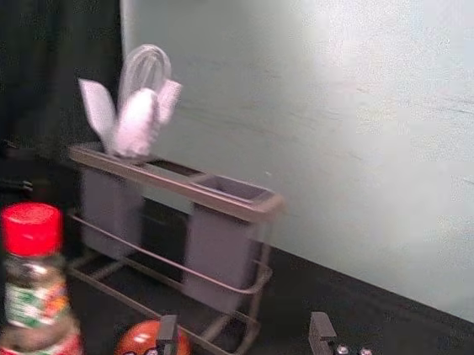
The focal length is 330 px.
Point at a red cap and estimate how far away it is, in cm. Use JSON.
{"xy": [31, 225], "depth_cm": 19.5}
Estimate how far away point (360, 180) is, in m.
0.757
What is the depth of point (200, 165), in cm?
95.7
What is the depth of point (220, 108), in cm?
88.3
